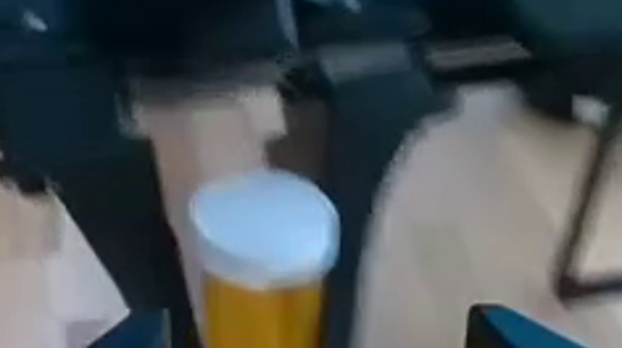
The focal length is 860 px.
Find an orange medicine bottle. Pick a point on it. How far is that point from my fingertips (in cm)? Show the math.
Where the fingertips would meet: pixel (334, 339), depth ≈ 10.9 cm
Orange medicine bottle: pixel (262, 217), depth ≈ 16.1 cm
Forward = object depth - fingertip depth = 16.1 - 10.9 = 5.2 cm
Right of the fingertips ≈ -0.9 cm
Down from the fingertips ≈ -1.4 cm
Total distance = √(forward² + right² + down²) = √(5.2² + (-0.9)² + (-1.4)²) = 5.5 cm
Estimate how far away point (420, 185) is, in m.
0.407
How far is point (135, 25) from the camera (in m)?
0.163
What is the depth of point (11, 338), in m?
0.336
